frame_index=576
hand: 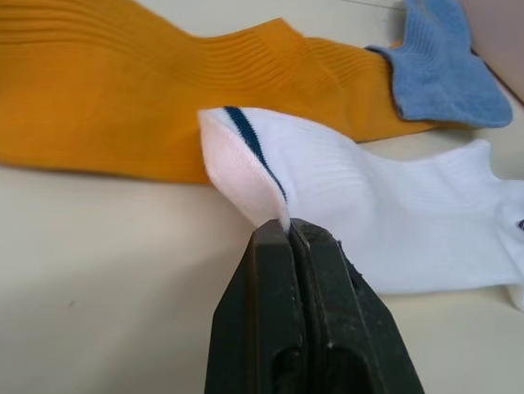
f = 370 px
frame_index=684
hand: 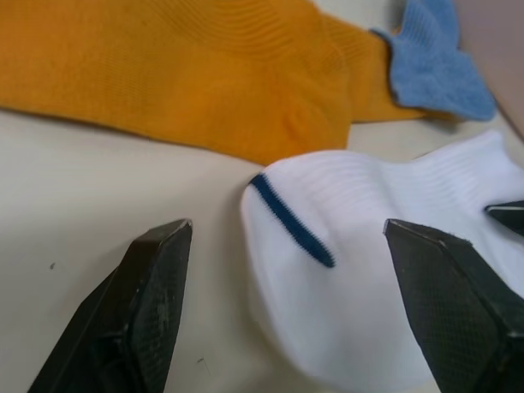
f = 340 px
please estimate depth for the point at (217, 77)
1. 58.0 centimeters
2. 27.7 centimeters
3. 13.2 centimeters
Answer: 3
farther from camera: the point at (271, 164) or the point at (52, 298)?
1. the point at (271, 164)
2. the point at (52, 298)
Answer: 1
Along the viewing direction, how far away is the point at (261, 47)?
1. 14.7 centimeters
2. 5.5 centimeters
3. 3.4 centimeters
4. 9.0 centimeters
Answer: 1
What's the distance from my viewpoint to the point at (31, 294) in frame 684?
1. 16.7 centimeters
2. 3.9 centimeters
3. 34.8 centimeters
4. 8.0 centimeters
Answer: 4
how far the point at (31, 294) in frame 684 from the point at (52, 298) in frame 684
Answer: 0.5 centimeters
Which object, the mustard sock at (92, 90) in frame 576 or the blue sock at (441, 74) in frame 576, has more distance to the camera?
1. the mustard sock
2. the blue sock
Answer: 2
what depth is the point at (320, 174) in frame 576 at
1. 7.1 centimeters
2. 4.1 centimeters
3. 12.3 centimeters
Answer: 3
